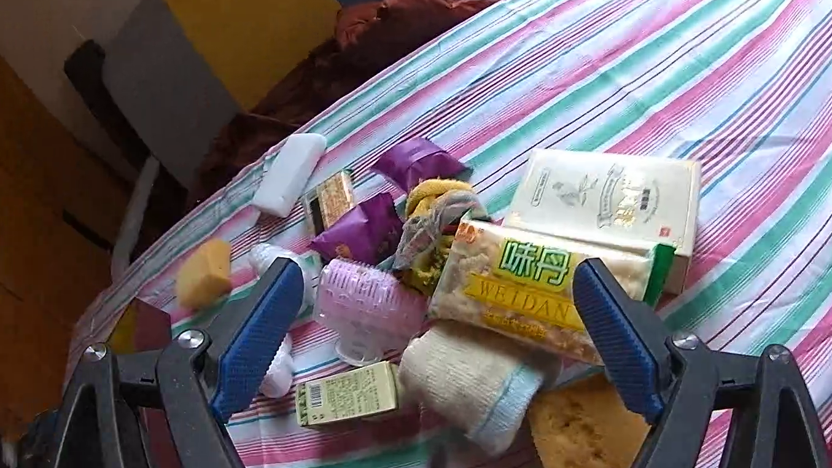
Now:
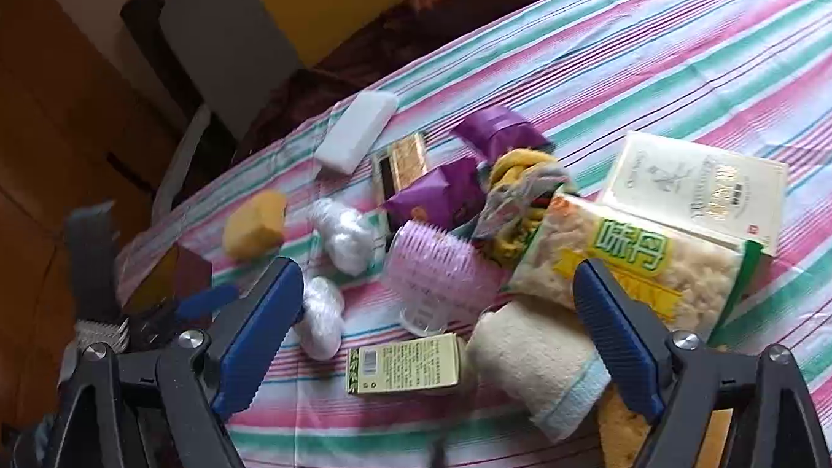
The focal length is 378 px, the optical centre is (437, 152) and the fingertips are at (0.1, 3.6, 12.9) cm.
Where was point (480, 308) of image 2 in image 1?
[408, 335]
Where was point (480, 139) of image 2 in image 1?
[398, 173]
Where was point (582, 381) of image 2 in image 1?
[505, 396]
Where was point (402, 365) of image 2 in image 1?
[344, 395]
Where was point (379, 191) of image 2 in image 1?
[311, 232]
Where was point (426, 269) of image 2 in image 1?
[353, 303]
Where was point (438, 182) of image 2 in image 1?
[357, 219]
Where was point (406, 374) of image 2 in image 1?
[348, 404]
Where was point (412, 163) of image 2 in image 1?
[339, 202]
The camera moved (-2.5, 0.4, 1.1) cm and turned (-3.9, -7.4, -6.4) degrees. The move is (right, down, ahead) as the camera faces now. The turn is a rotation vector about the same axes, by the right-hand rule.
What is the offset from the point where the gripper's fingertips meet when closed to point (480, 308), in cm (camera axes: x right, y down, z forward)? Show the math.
In image 1: (408, 335)
Lens distortion: too large to triangulate
Depth: about 20.0 cm
Right of the camera: about 2.4 cm
Down from the camera: about 8.8 cm
From the fingertips = (right, down, depth) - fingertips = (2.4, 8.8, 20.0) - (0.1, 3.6, 12.9) = (2.3, 5.2, 7.1) cm
Between the fingers? no
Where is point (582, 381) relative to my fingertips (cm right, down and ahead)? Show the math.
In image 1: (505, 396)
Lens distortion: too large to triangulate
Depth: about 12.9 cm
Right of the camera: about 6.1 cm
Down from the camera: about 9.6 cm
From the fingertips = (right, down, depth) - fingertips = (6.1, 9.6, 12.9) - (0.1, 3.6, 12.9) = (6.0, 6.0, 0.0) cm
Between the fingers? no
